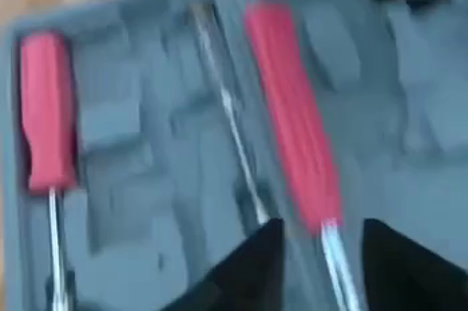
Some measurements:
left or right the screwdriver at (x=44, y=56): left
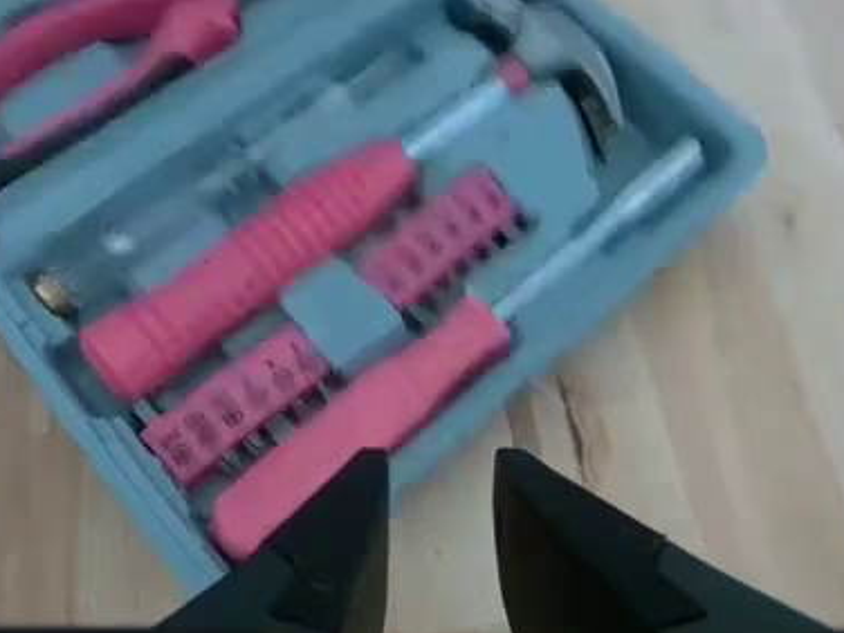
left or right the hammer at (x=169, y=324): left
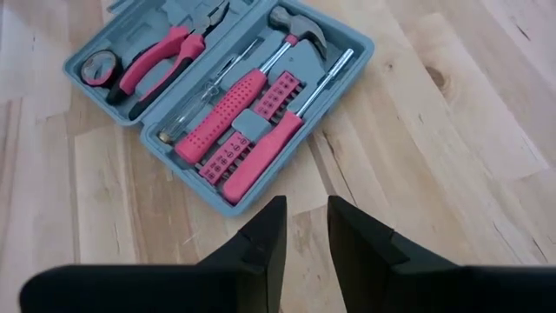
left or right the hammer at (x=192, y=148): left
